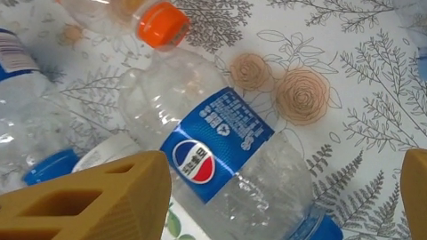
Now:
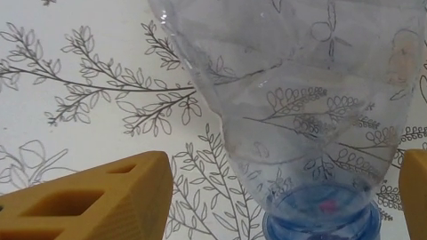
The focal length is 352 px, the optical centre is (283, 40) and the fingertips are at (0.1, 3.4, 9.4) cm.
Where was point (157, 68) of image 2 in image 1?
[359, 2]
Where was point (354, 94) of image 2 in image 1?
out of view
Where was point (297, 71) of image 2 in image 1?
[423, 6]
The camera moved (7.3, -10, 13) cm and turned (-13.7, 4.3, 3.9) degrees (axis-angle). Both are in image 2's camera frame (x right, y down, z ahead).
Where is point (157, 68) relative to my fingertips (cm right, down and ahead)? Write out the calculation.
In image 1: (359, 2)
Lens distortion: small
Corrected for the turn = (359, 2) rotated by (13.7, -4.3, -3.9) degrees = (329, -91)
Shift in x = 329 - 157 = 172 px
Pixels from centre = 329 - 283 = 46 px
Depth = (focal length · move right - pixels from centre · move ahead) / shift = (352 · 7.3 - 46 · 13) / 172 = (2569.6 - 598) / 172 = 1971.6 / 172 = 11.5 cm
Right of the camera = (x - centre x) · depth / focal length = (157 - 283) · 11.5 / 352 = -4.1 cm
Down from the camera = (y - centre y) · depth / focal length = (68 - 40) · 11.5 / 352 = 0.9 cm
Offset = (right, down, depth) - fingertips = (-4.1, 0.9, 11.5) - (0.1, 3.4, 9.4) = (-4.2, -2.5, 2.1) cm
Would the fingertips close on that exact spot? no
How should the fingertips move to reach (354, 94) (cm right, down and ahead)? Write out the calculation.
In image 1: out of view, so can't triangulate
Depth ≈ 11.4 cm
Right of the camera = (x - centre x) · depth / focal length = (354 - 283) · 11.4 / 352 = 2.3 cm
Down from the camera = (y - centre y) · depth / focal length = (94 - 40) · 11.4 / 352 = 1.7 cm
Offset = (right, down, depth) - fingertips = (2.3, 1.7, 11.4) - (0.1, 3.4, 9.4) = (2.2, -1.7, 2.0) cm
Would the fingertips close on that exact spot? no
